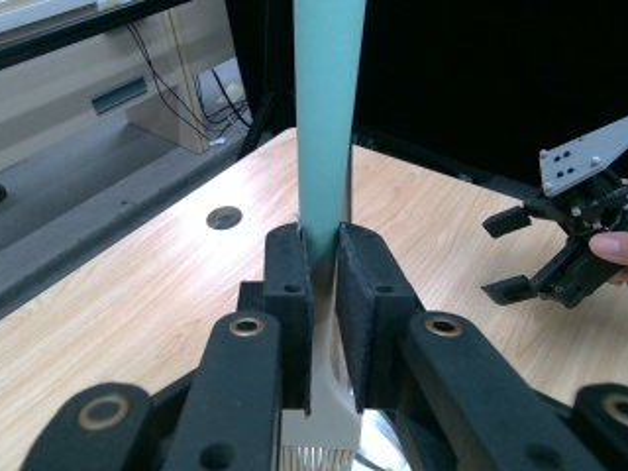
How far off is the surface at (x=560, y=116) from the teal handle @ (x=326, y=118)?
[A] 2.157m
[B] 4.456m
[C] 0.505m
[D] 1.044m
[D]
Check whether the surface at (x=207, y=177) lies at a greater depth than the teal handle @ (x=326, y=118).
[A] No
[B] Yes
[B]
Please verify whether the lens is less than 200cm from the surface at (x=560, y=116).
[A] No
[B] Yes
[B]
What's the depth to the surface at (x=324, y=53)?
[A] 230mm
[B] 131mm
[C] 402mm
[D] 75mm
[D]
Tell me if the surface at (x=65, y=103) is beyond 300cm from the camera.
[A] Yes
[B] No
[B]
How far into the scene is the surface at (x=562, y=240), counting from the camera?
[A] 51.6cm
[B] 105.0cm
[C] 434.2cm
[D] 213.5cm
[A]
